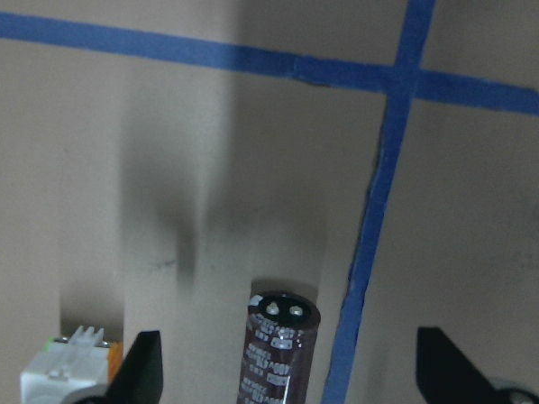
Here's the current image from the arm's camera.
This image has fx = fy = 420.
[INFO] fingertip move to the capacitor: 0.0 centimeters to the left, then 0.4 centimeters up, then 0.8 centimeters forward
